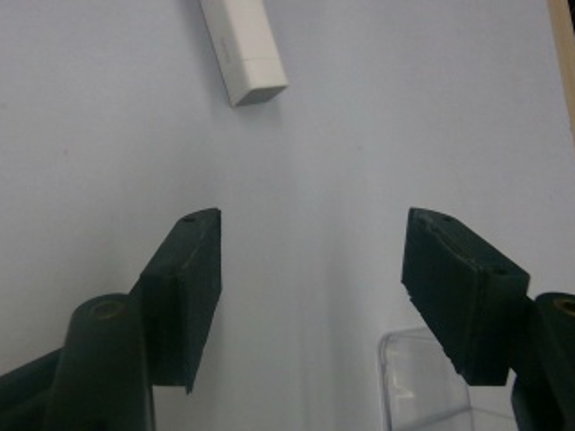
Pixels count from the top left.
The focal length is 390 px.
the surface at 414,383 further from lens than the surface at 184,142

Yes

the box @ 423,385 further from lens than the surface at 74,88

Yes

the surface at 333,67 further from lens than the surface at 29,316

Yes

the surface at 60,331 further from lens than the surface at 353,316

No

